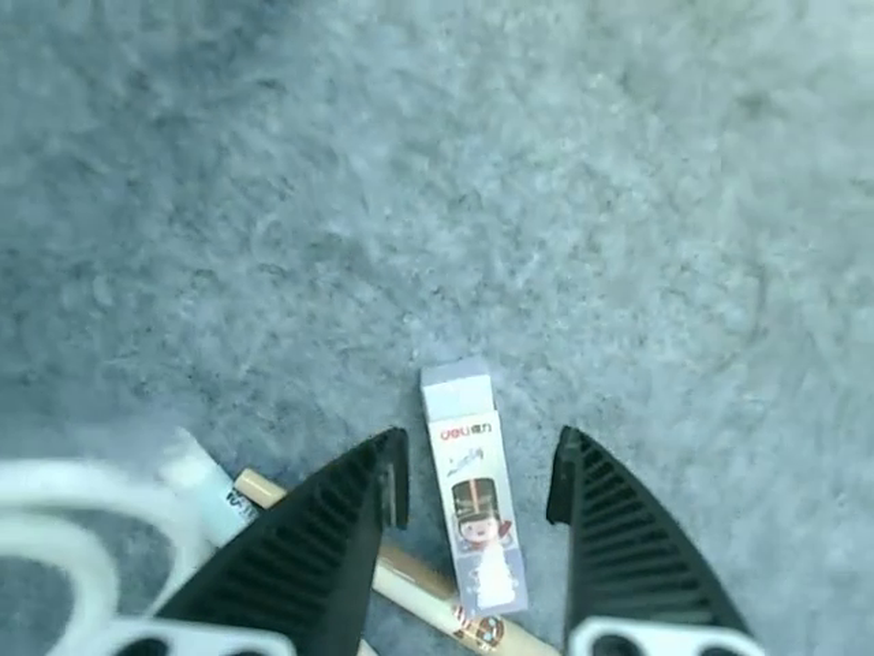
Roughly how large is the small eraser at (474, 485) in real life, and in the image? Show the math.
Physical size ≈ 6.2 cm
Edges: (453, 364), (497, 613)
Size in pixels = √((497 - 453)² + (613 - 364)²) = 253 px
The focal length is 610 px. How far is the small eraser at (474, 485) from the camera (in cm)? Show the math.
Depth = focal length × physical size / size in pixels = 610 × 6.2 / 253 = 14.9 cm
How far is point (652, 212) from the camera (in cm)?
14.4
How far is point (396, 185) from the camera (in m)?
0.14
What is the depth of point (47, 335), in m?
0.15
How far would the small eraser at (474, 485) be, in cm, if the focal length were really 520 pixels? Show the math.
Depth = focal length × physical size / size in pixels = 520 × 6.2 / 253 = 12.7 cm
